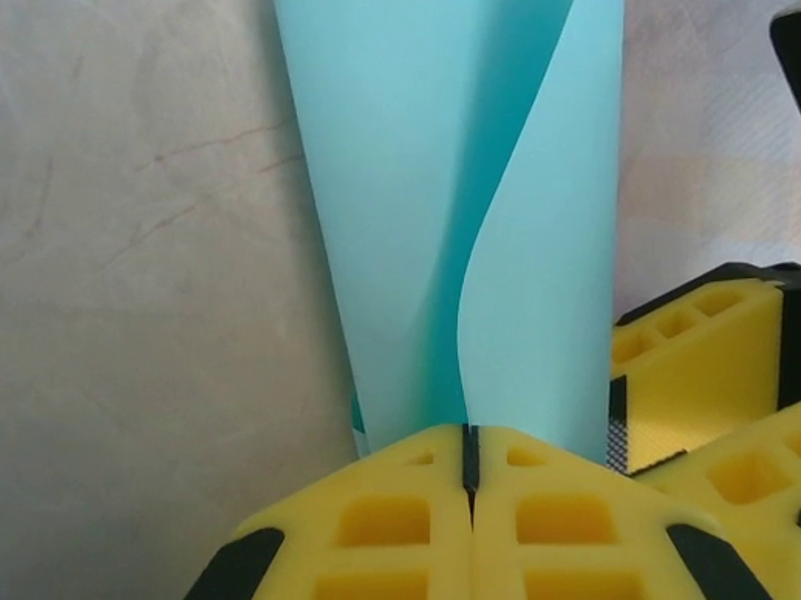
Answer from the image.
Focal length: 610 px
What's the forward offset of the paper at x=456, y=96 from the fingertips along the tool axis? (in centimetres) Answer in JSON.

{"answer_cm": 1.8}

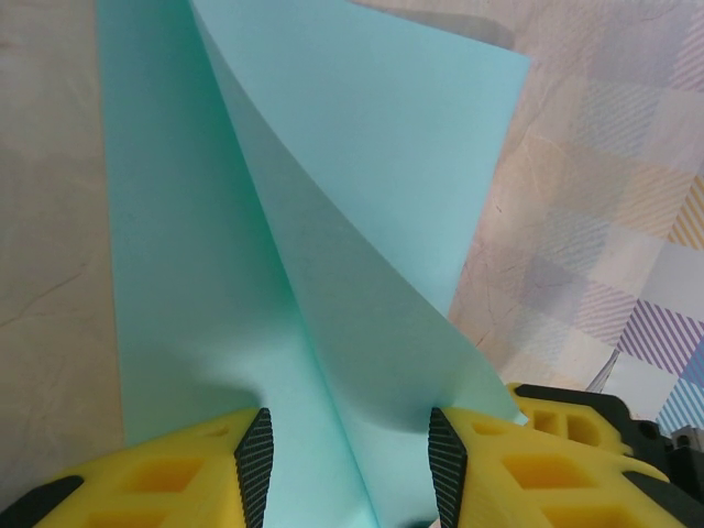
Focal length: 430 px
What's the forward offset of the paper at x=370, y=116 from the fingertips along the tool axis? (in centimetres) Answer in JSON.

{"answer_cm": 1.6}

